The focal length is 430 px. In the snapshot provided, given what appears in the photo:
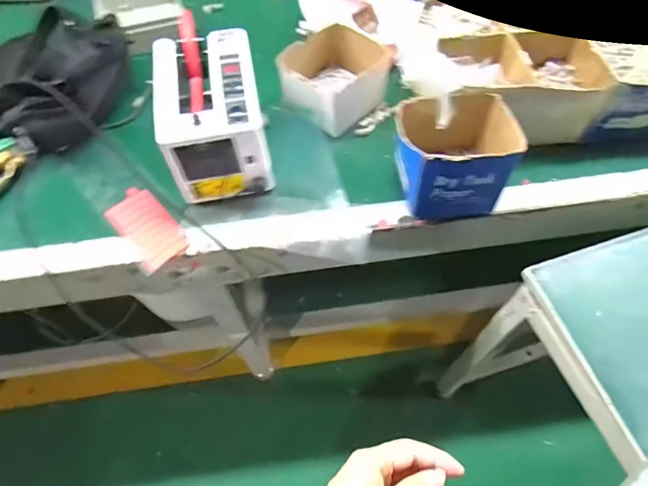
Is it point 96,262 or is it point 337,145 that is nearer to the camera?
point 96,262

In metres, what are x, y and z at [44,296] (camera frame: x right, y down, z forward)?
(-0.413, 0.079, 0.629)

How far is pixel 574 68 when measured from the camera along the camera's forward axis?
70.1 cm

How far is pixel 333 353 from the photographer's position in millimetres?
1295

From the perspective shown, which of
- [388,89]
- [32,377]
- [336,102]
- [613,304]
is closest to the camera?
[613,304]

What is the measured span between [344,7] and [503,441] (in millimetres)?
1117

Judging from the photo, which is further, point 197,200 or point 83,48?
point 83,48

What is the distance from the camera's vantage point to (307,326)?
48.01 inches

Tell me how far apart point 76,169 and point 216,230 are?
0.27 meters

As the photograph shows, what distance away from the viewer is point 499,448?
1125 millimetres

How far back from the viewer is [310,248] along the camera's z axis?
2.038ft

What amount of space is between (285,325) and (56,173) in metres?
0.70

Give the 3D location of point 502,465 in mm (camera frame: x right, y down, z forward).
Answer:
(465, 581, 1108)

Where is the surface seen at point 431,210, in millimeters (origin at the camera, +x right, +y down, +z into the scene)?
(153, -46, 606)

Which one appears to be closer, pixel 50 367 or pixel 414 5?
pixel 414 5

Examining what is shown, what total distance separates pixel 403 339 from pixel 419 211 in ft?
2.57

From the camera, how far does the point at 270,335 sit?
120.1cm

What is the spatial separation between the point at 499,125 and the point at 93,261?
606 millimetres

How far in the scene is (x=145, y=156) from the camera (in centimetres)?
68.6

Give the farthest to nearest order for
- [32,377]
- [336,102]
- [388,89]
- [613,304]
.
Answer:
[32,377] → [388,89] → [336,102] → [613,304]

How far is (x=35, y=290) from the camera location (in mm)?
614

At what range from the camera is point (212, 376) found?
1.23m

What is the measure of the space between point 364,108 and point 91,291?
0.53 meters
